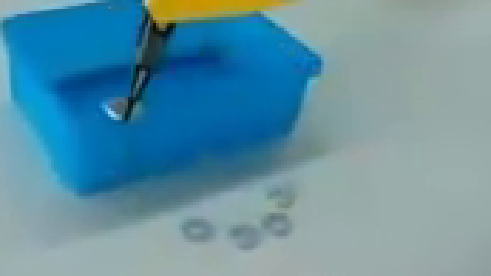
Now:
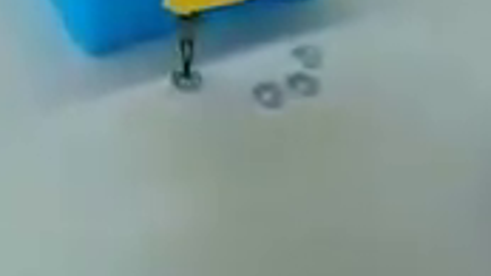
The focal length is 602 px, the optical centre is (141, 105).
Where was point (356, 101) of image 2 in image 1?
[328, 238]
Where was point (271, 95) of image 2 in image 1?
[247, 236]
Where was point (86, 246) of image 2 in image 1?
out of view
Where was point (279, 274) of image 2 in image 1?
out of view
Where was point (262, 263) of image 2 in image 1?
out of view
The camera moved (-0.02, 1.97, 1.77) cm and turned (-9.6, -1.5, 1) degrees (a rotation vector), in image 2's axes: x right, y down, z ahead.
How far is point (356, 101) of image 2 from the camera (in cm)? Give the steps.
Same point in image 1: (328, 238)
Lens distortion: too large to triangulate
Depth by eye ≈ 29.8 cm
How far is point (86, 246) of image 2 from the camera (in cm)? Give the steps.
Same point in image 1: out of view, so can't triangulate
Depth by eye ≈ 23.3 cm
